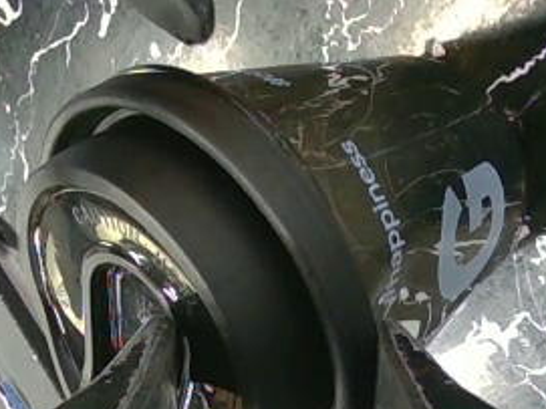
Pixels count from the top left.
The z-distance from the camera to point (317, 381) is 0.136 metres.
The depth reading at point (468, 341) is 0.236 metres.
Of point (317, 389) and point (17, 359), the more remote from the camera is point (17, 359).
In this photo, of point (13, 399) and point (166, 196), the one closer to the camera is point (166, 196).
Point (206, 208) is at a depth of 0.133 metres.
